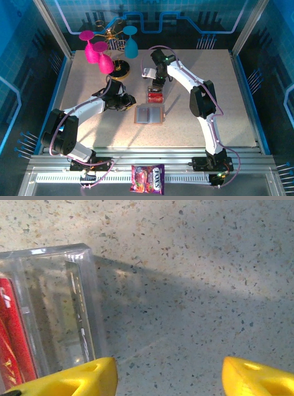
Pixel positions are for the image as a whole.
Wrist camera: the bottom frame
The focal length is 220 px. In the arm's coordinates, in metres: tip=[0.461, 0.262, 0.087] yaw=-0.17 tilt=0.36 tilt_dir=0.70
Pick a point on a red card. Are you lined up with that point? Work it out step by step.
Red card: at (6, 330)
Spot straight below the gripper: (145, 317)
Gap right in the image: about -0.078 m
Gap up in the image: about 0.011 m (as if seen from straight overhead; perspective puts the point's pixel below the landing spot)
Image right, in the arm's axes = (cos(yaw), sin(yaw)) = (cos(-0.17), sin(-0.17)) = (0.986, -0.169)
Image up, in the arm's axes = (-sin(yaw), cos(yaw)) = (0.169, 0.986)
Move = gap right * image right + gap up * image up = -0.078 * (0.986, -0.169) + 0.011 * (0.169, 0.986) = (-0.075, 0.024) m
New position = tip + move = (0.461, 0.262) + (-0.075, 0.024) = (0.386, 0.286) m
Distance to move = sqrt((-0.075)^2 + 0.024^2) = 0.079 m
Lined up (within 0.02 m)? 0.079 >= 0.02, so no
